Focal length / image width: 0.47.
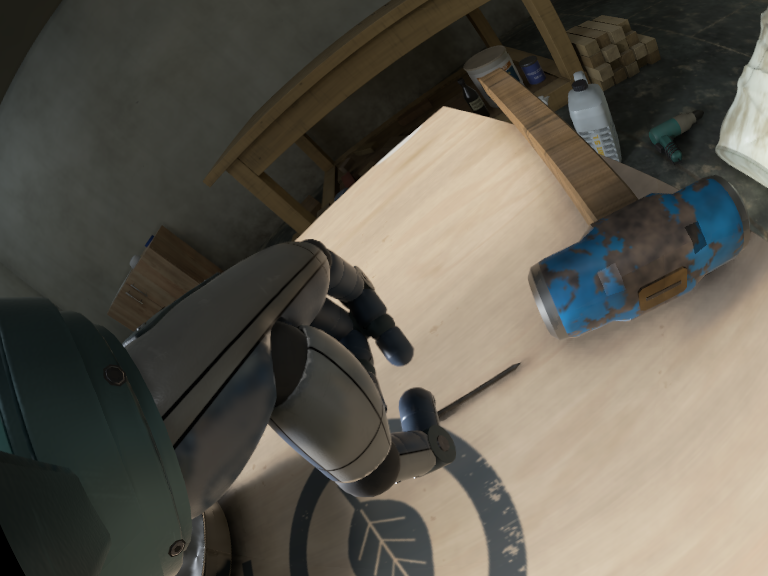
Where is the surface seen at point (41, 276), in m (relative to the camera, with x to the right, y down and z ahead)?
(-3.286, -0.110, 2.308)

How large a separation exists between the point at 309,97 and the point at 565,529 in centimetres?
156.7

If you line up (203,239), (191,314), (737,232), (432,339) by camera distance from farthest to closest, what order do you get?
(203,239) → (432,339) → (737,232) → (191,314)

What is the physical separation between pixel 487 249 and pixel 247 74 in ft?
8.817

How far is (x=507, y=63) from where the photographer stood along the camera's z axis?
139.7cm

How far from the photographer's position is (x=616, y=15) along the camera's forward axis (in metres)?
1.579

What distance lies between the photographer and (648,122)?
103.5cm

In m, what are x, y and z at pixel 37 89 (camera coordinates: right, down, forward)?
(-2.730, -1.564, 1.534)

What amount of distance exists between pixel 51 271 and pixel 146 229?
1.198 metres

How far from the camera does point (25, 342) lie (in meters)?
0.031

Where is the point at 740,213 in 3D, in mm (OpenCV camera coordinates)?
(161, -34, 101)

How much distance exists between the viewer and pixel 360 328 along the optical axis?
0.168m

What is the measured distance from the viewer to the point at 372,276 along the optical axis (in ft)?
1.051

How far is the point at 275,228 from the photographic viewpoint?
114.77 inches

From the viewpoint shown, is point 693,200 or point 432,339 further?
point 432,339

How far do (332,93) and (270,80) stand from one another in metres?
1.322

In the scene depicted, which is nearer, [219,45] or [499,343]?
[499,343]

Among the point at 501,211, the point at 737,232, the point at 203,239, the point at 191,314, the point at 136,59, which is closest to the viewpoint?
the point at 191,314

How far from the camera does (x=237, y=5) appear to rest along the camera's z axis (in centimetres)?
184.5

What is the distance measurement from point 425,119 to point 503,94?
6.579ft

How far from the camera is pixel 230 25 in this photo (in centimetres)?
191.7

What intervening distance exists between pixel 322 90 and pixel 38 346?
5.080ft

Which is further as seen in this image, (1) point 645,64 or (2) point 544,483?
(1) point 645,64
